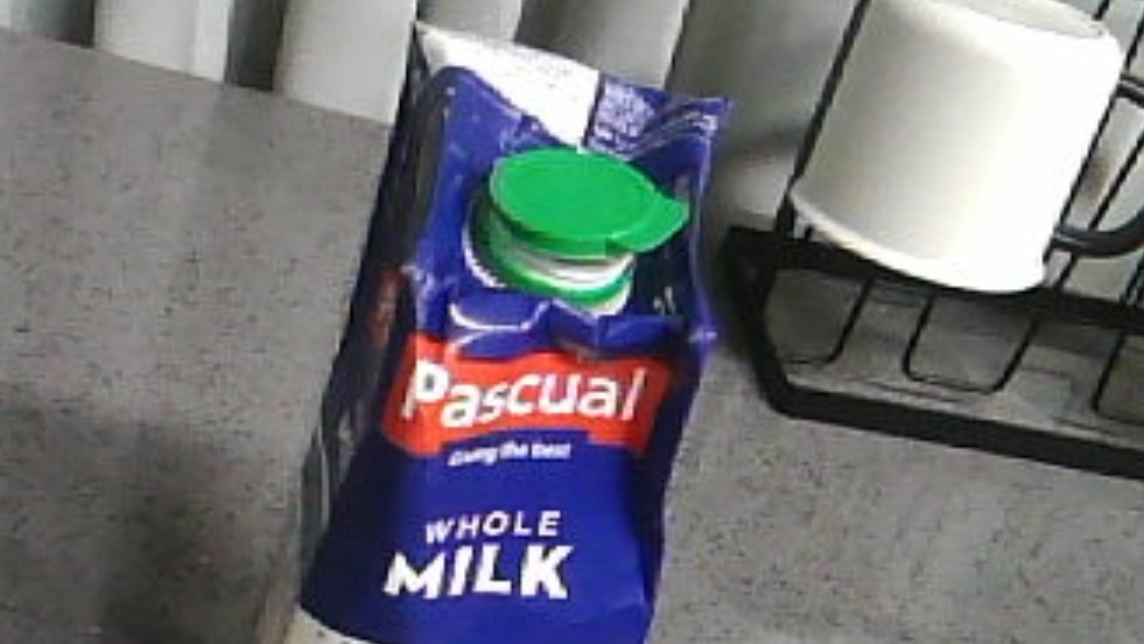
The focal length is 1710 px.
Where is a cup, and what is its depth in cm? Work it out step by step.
Position in the image: (977, 82)
Edges: (950, 284), (1064, 6)
Size in the image = √((1064 − 950)² + (284 − 6)²) = 300 px
Physical size ≈ 10.4 cm
Distance = focal length × physical size ÷ size in the image = 1710 × 10.4 ÷ 300 = 59.3 cm
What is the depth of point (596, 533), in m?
0.319
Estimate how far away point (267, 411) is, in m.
0.566
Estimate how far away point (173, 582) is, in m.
0.483
